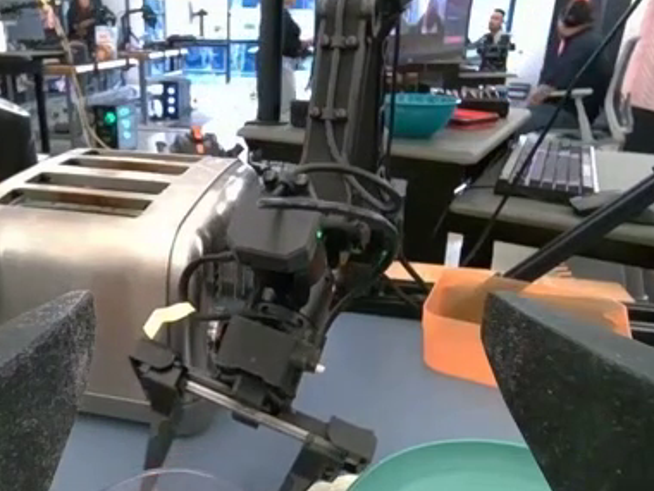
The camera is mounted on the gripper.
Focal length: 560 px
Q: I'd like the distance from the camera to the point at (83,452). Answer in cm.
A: Roughly 45.6 cm
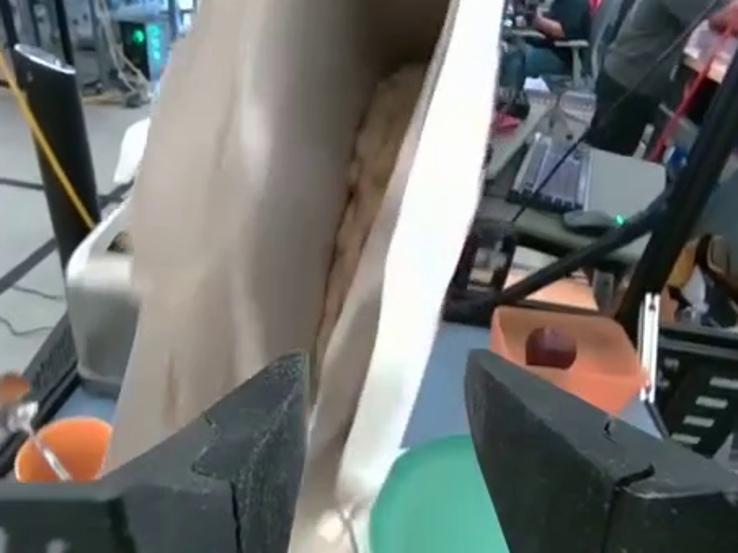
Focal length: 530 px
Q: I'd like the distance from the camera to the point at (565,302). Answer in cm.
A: Roughly 91.0 cm
